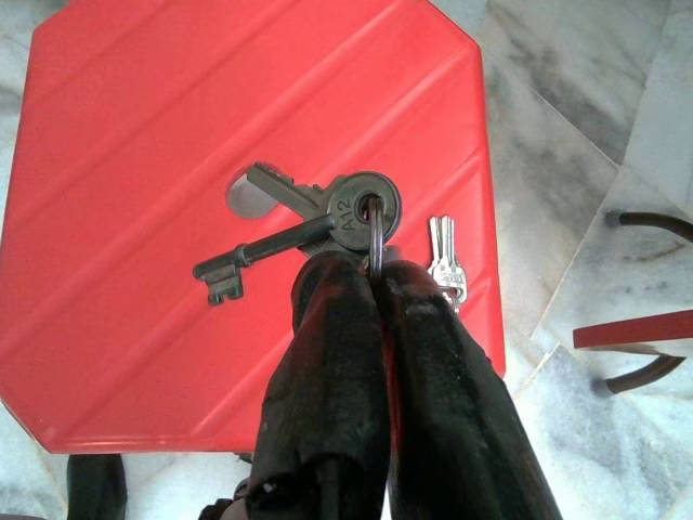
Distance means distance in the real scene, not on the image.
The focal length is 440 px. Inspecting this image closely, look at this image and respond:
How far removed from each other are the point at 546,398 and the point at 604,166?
416 millimetres

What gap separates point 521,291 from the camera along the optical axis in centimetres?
71.5

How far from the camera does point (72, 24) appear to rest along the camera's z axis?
26.4 cm

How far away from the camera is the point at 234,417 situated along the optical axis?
0.224 m

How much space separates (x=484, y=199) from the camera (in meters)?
0.257

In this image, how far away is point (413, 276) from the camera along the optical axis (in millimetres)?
85

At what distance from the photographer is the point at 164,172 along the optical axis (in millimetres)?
248

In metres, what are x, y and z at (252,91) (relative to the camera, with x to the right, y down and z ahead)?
(-0.055, -0.098, 0.261)

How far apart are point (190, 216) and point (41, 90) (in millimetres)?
119

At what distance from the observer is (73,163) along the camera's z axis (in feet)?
0.812

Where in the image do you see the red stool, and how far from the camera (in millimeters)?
(164, 152), 251 millimeters

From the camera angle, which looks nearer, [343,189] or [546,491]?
[546,491]

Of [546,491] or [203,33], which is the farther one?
[203,33]

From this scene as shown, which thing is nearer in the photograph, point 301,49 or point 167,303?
point 167,303

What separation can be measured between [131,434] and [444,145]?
0.232m

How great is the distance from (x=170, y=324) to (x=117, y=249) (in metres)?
0.051

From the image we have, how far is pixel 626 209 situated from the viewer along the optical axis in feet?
2.477

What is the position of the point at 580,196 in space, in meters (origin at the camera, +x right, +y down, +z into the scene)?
(0.408, -0.104, 0.754)

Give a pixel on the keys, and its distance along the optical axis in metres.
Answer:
[314,228], 0.111 metres
